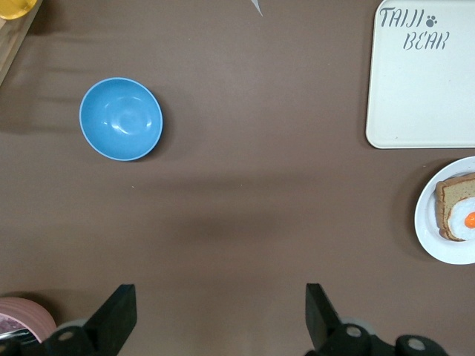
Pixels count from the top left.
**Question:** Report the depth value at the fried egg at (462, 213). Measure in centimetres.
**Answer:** 55.2 cm

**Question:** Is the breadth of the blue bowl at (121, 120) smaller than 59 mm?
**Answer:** no

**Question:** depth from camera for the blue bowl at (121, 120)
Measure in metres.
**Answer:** 0.508 m

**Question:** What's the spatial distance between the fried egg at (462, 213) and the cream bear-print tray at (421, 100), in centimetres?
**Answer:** 23.3 cm

